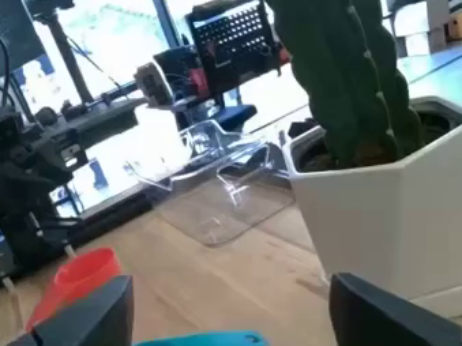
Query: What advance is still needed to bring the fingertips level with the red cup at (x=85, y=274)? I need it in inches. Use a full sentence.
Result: The axial distance from the jaws to the red cup at (x=85, y=274) is 14.6 inches.
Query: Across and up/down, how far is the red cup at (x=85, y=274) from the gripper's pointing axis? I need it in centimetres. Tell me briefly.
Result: You'd move 14.1 centimetres to the left and 19.3 centimetres down.
